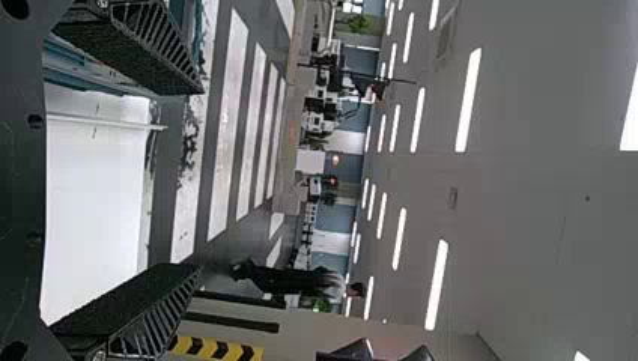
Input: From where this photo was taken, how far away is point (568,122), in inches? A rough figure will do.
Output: 89 inches
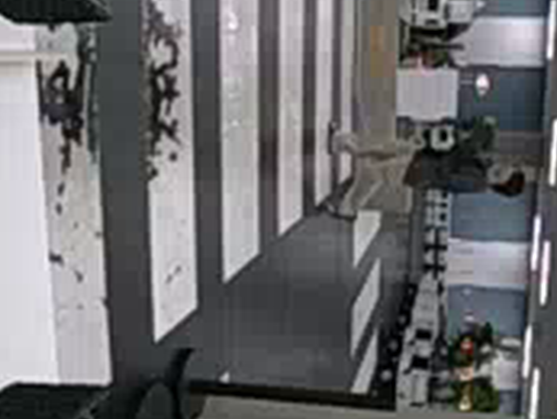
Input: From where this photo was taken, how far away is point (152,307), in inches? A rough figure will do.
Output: 105 inches
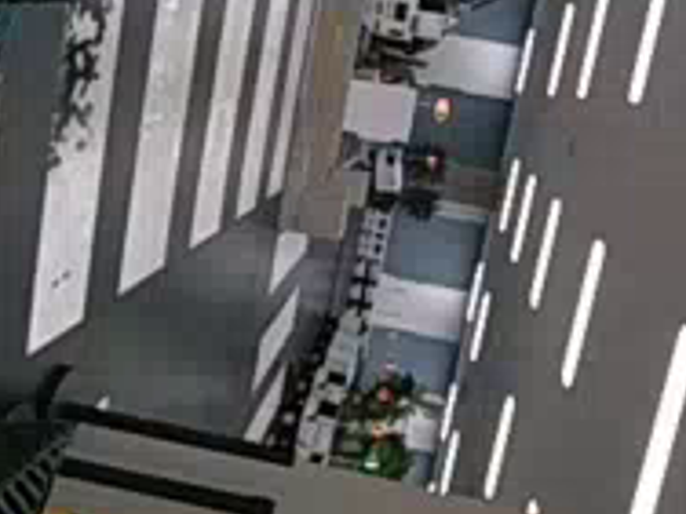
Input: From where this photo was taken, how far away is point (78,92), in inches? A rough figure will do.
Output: 100 inches
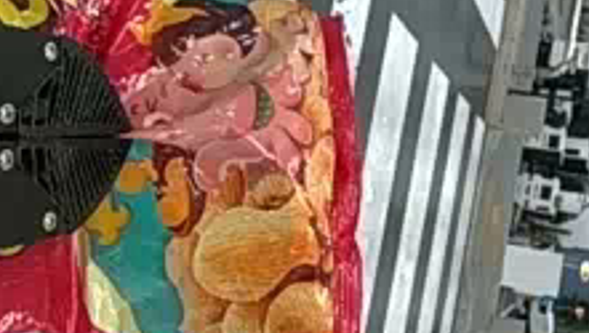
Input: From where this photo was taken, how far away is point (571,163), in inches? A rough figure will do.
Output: 352 inches
